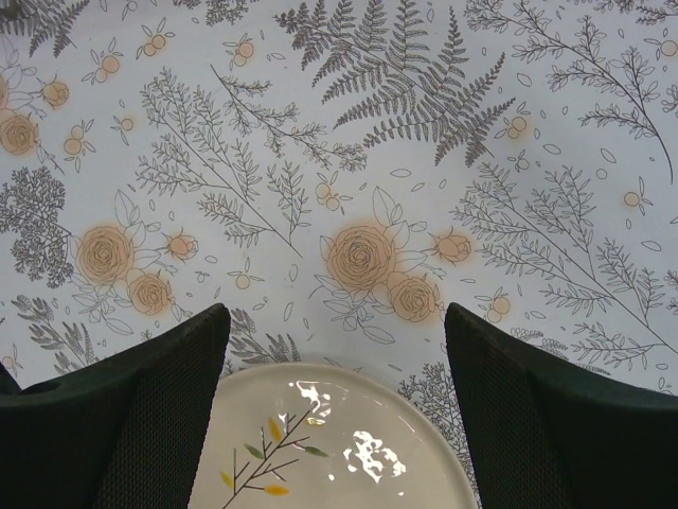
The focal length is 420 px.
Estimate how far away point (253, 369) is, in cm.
25.3
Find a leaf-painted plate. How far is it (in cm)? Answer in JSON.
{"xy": [304, 435], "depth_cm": 25.8}
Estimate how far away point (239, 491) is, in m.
0.262
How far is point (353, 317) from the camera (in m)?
0.259
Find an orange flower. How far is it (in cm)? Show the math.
Pixel: (361, 260)
Edges: (337, 237), (385, 280)
Size in pixels = √((385 − 337)² + (280 − 237)²) = 64 px
Actual size ≈ 4.0 cm
Distance from the camera = focal length × actual size / size in pixels = 420 × 4.0 / 64 = 26.2 cm
